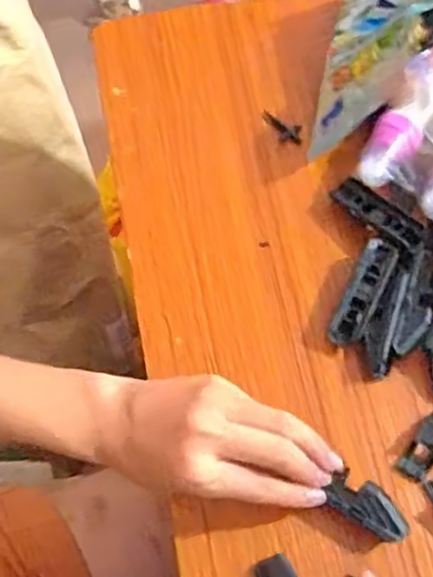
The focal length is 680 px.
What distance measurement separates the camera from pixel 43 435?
0.359 metres

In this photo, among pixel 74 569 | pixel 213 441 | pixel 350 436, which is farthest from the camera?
pixel 74 569

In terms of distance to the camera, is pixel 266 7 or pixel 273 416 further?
pixel 266 7

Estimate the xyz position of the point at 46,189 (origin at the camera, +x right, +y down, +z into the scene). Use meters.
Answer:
(-0.172, -0.099, 0.722)

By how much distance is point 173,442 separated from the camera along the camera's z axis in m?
0.323

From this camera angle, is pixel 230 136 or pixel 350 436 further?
pixel 230 136

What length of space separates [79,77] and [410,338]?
1.269 meters

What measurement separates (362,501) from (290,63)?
32.5 cm

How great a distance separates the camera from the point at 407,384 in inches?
15.79

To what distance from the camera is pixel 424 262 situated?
419 millimetres

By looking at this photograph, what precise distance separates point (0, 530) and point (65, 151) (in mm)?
383

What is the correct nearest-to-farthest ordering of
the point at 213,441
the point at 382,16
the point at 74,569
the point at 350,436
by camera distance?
the point at 213,441 < the point at 350,436 < the point at 382,16 < the point at 74,569

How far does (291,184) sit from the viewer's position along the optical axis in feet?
1.568

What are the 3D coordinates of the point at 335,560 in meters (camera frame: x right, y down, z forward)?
(0.067, 0.152, 0.362)

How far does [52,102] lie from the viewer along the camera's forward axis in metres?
0.696

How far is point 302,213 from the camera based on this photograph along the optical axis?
1.528 feet

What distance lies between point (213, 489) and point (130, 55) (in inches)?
13.68

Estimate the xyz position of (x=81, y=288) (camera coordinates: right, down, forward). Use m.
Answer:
(-0.156, 0.002, 0.810)

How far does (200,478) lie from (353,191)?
228mm

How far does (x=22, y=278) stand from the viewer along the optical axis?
77.9 cm

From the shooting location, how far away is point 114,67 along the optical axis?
20.69 inches

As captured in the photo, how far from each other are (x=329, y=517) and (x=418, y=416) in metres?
0.081
